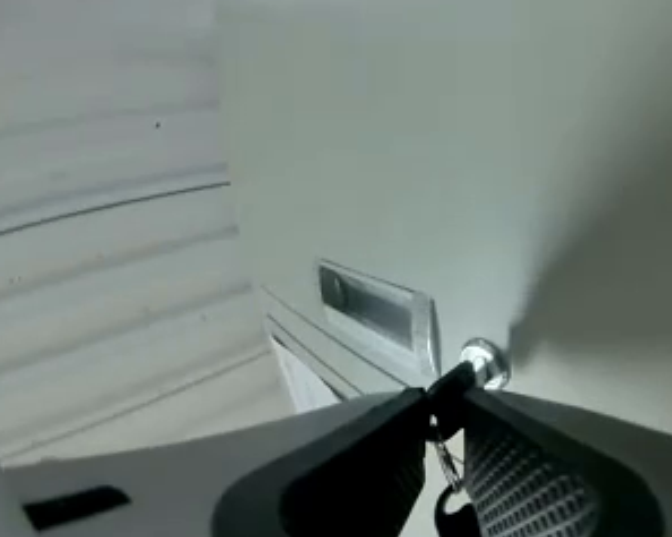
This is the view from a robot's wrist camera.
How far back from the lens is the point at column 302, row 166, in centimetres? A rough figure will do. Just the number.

21

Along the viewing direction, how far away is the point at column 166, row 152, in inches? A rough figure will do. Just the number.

50

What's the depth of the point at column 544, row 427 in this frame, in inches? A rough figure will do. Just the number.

3

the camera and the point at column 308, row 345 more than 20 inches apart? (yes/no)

No.

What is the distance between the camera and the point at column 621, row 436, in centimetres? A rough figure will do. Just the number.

6

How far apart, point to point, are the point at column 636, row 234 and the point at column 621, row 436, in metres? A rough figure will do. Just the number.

0.05

